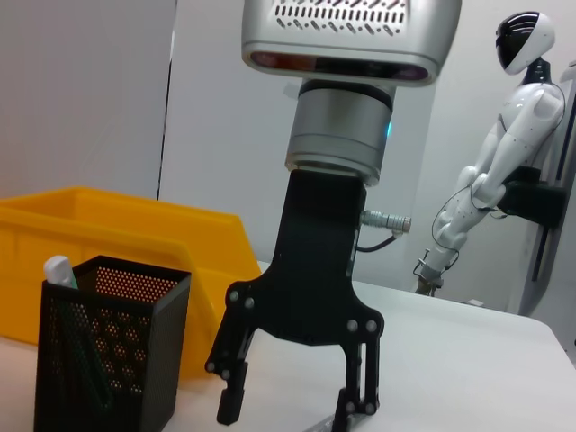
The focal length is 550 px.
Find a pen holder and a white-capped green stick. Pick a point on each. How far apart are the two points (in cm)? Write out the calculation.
Pen holder: at (109, 346), depth ≈ 33.5 cm
White-capped green stick: at (62, 271), depth ≈ 33.7 cm
Offset in the image plane ≈ 5.4 cm
Depth offset = 33.7 - 33.5 = 0.2 cm
Straight-line distance = √(offset in the image plane² + depth offset²) = √(5.4² + 0.2²) = 5.4 cm
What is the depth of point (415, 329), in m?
0.647
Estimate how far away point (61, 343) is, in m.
0.339
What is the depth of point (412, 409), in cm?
46.9
